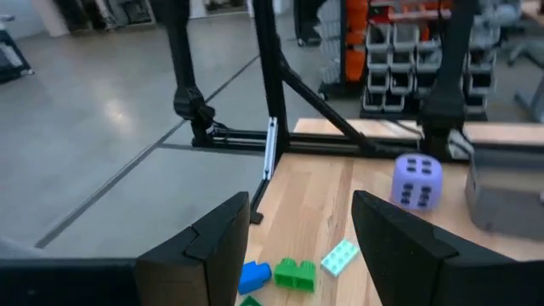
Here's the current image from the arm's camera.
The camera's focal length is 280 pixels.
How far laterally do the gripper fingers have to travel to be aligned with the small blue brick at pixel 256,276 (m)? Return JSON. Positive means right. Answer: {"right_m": -0.037}
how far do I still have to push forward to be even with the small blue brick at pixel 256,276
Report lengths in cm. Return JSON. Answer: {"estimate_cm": 23.6}
